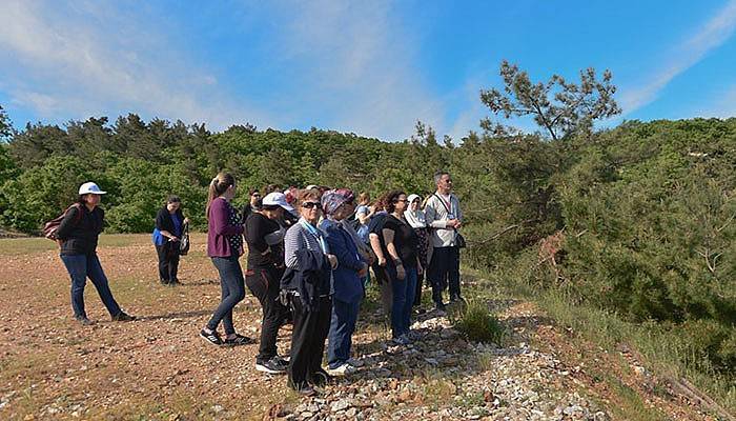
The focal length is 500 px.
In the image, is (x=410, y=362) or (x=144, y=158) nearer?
(x=410, y=362)

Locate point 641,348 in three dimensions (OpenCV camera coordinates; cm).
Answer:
(315, 159, 576)

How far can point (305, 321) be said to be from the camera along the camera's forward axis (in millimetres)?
3789

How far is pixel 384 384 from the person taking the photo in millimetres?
4184

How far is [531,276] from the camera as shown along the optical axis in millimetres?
13805

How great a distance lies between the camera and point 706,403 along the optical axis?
4691 mm

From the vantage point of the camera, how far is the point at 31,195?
29672 millimetres

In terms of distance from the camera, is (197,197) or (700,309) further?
(197,197)

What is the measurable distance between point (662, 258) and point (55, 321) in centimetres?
927

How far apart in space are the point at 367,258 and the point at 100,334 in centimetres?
334

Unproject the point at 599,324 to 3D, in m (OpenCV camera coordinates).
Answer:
(2.90, 1.43, 6.28)

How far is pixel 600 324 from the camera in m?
6.30

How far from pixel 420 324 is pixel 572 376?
6.01 feet

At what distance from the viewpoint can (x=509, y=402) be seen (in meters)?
3.90

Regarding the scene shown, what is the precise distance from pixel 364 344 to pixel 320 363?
1.11 m

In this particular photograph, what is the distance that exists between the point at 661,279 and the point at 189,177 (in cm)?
4260

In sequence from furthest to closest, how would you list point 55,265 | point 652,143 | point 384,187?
point 384,187 > point 652,143 > point 55,265

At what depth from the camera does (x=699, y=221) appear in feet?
26.9

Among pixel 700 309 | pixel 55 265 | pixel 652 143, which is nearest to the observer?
pixel 700 309

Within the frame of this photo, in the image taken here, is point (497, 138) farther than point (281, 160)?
No

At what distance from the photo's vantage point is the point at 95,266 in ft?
19.6

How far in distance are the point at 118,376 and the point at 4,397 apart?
80cm

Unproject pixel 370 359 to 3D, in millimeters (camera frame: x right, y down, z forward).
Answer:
(25, 1403, 4727)
